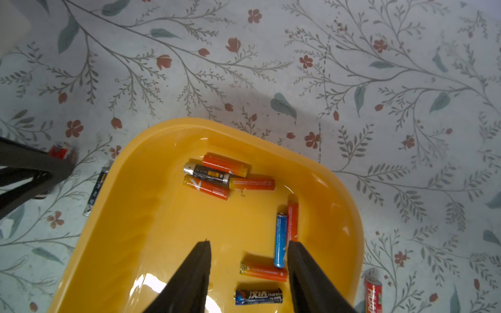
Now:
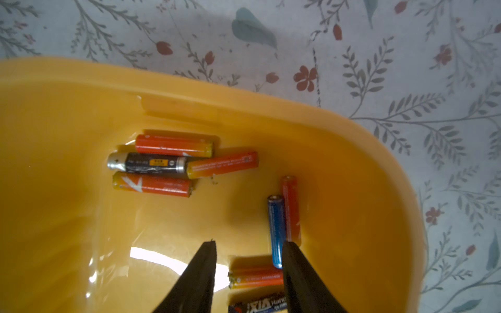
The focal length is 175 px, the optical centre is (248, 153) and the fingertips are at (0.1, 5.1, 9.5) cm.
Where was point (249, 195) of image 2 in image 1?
[265, 208]
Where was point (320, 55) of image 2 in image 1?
[323, 127]
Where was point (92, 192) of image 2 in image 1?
[169, 184]
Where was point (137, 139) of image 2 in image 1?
[204, 157]
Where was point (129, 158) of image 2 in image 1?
[196, 167]
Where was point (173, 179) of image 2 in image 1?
[218, 186]
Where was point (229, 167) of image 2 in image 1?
[255, 186]
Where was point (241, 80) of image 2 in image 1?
[271, 133]
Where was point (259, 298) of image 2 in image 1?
[259, 289]
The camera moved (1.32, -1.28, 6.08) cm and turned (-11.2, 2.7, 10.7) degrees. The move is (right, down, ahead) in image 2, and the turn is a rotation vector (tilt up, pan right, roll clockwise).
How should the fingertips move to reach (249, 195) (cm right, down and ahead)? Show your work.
In image 1: (265, 208)
Lens distortion: small, but non-square pixels can throw off triangulation
Depth ≈ 11.8 cm
Right of the camera ≈ 0.1 cm
Down from the camera ≈ 2.6 cm
Offset = (right, down, depth) - fingertips = (0.1, 2.6, 11.8) - (0.1, 5.1, 9.5) = (0.0, -2.5, 2.3) cm
If I closed now, would that point be between the fingertips? no
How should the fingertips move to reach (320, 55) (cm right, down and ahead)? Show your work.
In image 1: (323, 127)
Lens distortion: small, but non-square pixels can throw off triangulation
Depth ≈ 12.0 cm
Right of the camera ≈ 4.9 cm
Down from the camera ≈ -6.3 cm
Offset = (right, down, depth) - fingertips = (4.9, -6.3, 12.0) - (0.1, 5.1, 9.5) = (4.8, -11.4, 2.5) cm
If I closed now, would that point be between the fingertips? no
